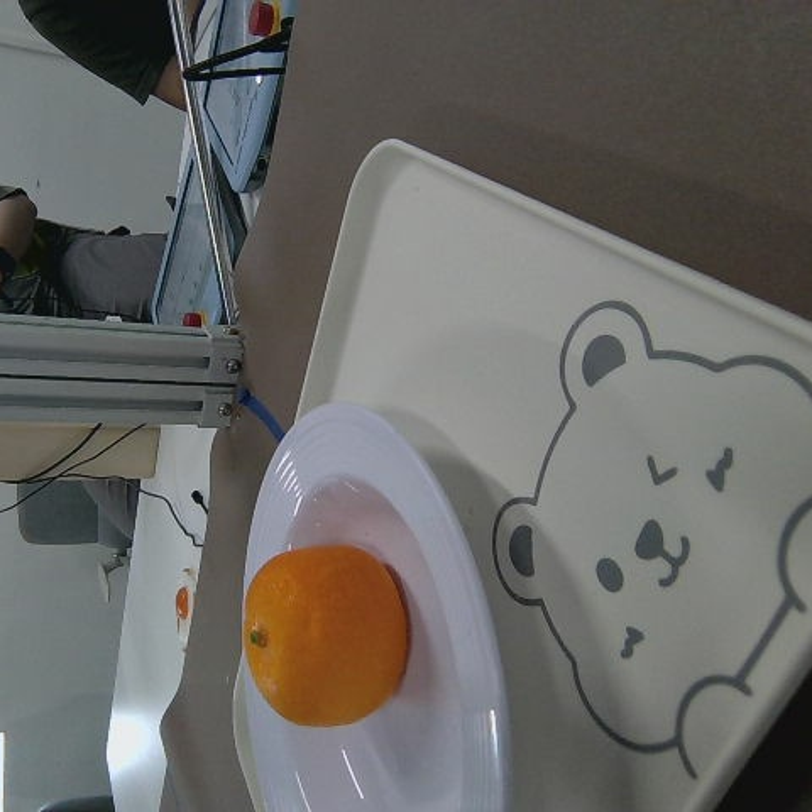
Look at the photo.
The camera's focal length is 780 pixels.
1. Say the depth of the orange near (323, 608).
around 29.8cm
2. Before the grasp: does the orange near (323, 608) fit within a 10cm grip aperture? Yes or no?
yes
